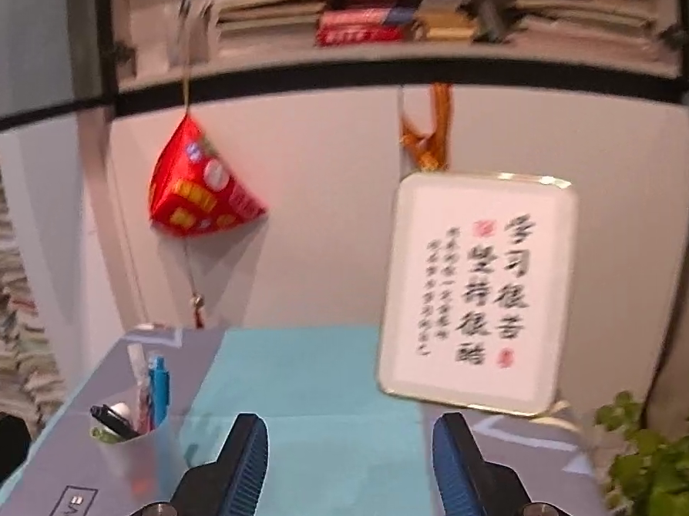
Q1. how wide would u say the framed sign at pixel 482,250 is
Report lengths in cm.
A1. 18.8 centimetres

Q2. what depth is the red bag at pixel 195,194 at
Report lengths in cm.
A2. 65.4 centimetres

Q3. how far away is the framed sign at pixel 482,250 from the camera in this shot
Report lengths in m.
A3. 0.467 metres

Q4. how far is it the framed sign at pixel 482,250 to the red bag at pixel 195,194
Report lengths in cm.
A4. 41.8 centimetres

